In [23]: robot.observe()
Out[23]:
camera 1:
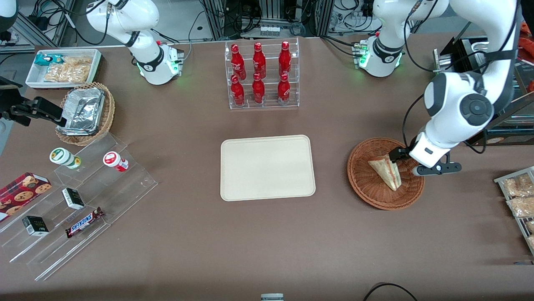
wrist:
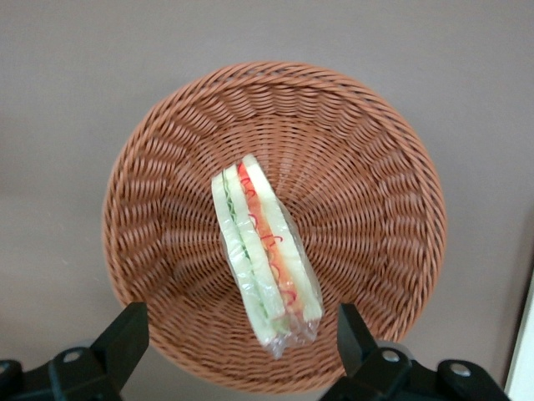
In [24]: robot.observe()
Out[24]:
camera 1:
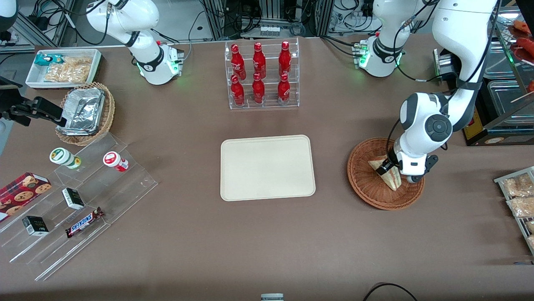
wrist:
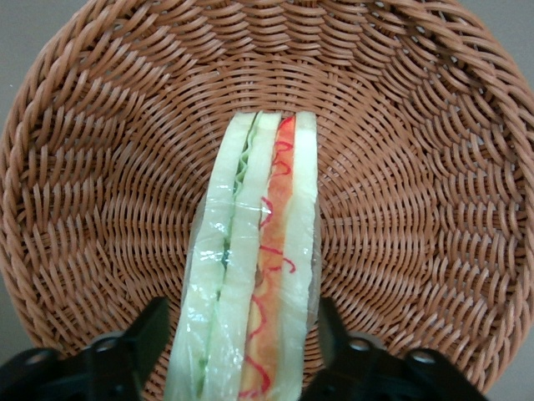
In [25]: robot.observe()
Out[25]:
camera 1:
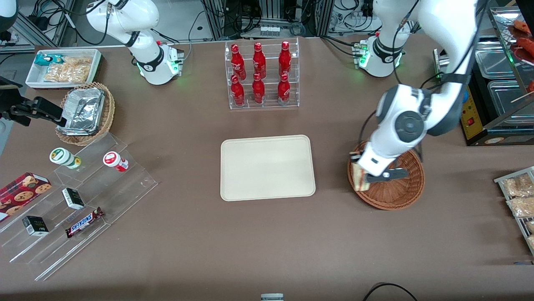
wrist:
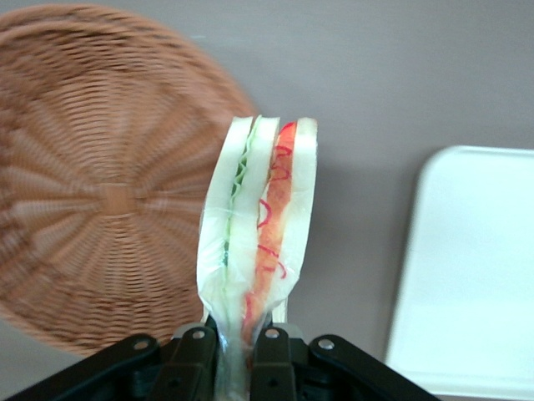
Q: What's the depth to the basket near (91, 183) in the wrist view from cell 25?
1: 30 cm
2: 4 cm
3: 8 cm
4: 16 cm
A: 1
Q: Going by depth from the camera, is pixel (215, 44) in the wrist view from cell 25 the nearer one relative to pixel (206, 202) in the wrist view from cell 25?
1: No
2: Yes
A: 1
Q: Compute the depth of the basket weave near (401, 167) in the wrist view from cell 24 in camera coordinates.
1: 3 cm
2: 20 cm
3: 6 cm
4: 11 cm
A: 2
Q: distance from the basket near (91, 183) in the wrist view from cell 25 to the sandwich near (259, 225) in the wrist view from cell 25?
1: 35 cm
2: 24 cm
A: 2
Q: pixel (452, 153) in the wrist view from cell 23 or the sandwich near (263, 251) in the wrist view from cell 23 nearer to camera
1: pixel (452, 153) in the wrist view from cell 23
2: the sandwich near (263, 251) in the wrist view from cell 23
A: 2
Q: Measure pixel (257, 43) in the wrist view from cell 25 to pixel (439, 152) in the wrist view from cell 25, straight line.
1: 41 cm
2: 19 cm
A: 2
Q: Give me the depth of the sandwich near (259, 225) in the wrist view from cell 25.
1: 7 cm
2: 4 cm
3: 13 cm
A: 3
